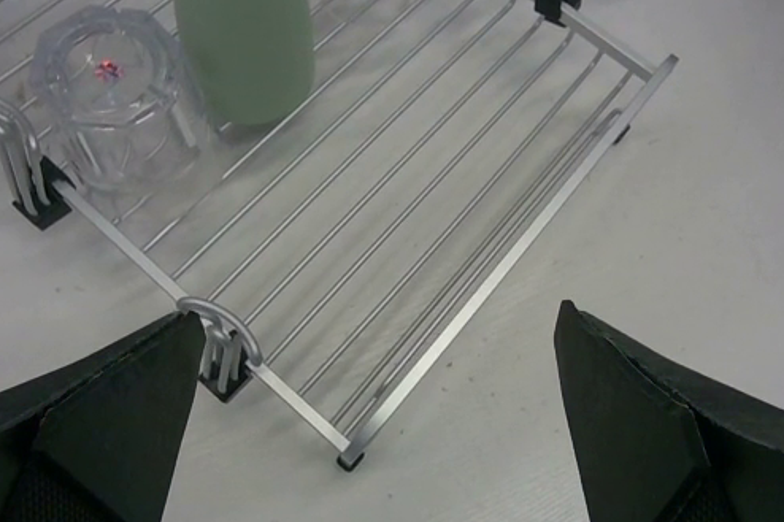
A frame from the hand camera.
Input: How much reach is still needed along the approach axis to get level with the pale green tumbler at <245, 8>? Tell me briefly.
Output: 201 millimetres ahead.
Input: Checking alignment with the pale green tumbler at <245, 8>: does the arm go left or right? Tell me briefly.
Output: Left, I think.
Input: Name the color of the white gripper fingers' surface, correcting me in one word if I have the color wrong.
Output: Black
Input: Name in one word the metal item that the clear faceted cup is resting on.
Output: Rack
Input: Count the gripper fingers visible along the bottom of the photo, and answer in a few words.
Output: Two gripper fingers
